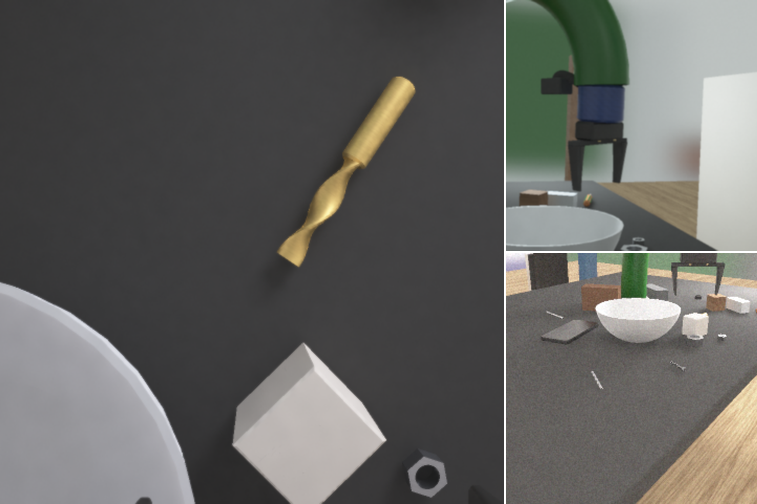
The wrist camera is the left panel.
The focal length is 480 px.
Give the depth of the block at <304, 430> relative to the camera. No need to be exact.
~17 cm

Next, the distance between pixel <452, 441> and the block at <304, 430>. No need to be exact.
~9 cm

Roughly how far is the nut at <428, 483> from pixel <56, 218> in the actual scene? No need to be exact.
~20 cm

Check whether the distance from the camera to pixel <295, 203> exceeds 30 cm. (yes/no)
no

Pixel <56, 218> is how far from the camera? No need to be exact.
~21 cm

